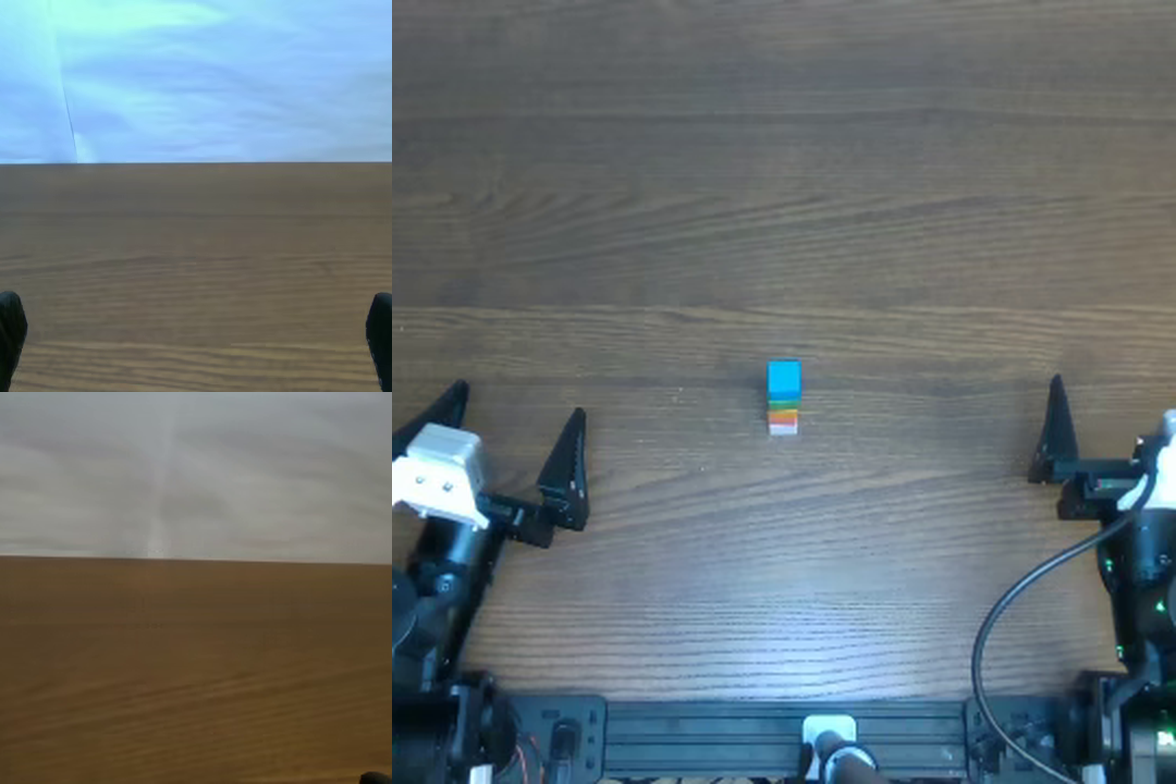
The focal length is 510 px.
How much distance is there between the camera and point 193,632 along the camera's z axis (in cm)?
53.5

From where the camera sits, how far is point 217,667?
48.5 cm

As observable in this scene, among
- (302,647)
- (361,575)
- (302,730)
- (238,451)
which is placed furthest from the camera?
(361,575)

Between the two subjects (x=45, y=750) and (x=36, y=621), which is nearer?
(x=45, y=750)

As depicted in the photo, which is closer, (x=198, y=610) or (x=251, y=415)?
(x=198, y=610)

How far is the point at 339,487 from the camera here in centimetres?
76.0

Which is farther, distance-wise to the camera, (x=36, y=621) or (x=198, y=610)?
(x=198, y=610)

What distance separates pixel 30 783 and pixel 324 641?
1.222 ft

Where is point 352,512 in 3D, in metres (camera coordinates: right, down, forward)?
(0.220, -0.108, 0.791)

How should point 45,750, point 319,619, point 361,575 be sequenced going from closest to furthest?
point 45,750, point 319,619, point 361,575

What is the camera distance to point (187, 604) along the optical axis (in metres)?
0.595

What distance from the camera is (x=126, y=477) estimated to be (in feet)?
2.060

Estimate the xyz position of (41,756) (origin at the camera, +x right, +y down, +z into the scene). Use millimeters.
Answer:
(-106, 116, 329)

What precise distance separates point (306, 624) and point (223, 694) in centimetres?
19.8

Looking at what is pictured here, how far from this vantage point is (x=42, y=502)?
0.599 meters

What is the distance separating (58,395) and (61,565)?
19.6 centimetres

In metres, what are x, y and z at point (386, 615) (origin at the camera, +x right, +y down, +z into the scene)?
(0.235, 0.036, 0.688)

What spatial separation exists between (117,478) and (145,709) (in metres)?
0.327

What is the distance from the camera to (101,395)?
573 mm

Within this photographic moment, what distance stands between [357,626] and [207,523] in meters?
0.228

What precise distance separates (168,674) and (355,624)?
0.279 meters

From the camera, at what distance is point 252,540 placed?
746 mm

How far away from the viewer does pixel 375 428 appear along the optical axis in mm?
737
